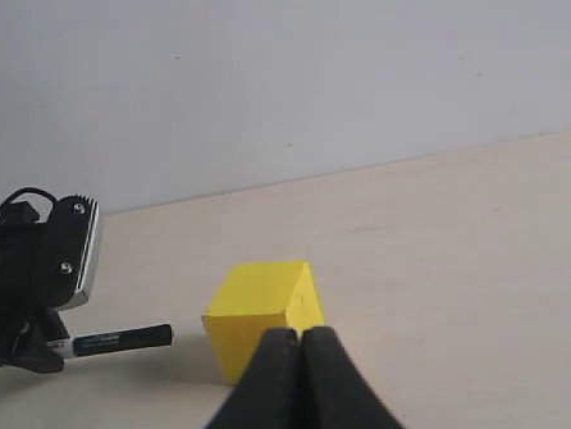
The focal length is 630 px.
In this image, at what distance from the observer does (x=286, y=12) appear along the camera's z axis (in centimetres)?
61.9

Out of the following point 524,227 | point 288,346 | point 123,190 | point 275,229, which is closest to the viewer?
point 288,346

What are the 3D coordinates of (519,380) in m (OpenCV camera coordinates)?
(0.133, 0.095, 0.364)

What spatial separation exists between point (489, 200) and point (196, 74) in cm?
32.1

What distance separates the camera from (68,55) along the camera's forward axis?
661mm

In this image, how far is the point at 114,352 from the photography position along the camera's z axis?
0.47 metres

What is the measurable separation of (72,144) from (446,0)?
16.71 inches

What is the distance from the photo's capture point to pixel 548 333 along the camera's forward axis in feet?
1.29

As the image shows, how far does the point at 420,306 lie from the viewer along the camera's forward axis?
446 millimetres

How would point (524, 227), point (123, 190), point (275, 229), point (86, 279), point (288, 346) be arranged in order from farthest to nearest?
1. point (123, 190)
2. point (275, 229)
3. point (524, 227)
4. point (86, 279)
5. point (288, 346)

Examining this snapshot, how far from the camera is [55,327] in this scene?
438mm

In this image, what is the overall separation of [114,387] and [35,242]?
0.12m

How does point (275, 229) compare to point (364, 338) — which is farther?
point (275, 229)

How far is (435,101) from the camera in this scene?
64.4 centimetres

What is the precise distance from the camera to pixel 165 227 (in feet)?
2.23

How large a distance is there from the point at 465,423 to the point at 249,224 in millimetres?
339

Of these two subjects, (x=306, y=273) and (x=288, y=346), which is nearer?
(x=288, y=346)

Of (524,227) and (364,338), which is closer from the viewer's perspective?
(364,338)

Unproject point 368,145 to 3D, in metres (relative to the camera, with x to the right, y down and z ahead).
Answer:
(0.089, -0.074, 0.676)

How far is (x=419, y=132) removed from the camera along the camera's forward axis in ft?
2.17

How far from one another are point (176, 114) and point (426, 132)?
0.883 feet

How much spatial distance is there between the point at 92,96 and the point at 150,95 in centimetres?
6.3

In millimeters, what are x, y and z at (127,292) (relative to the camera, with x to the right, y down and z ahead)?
(-143, 70, 574)
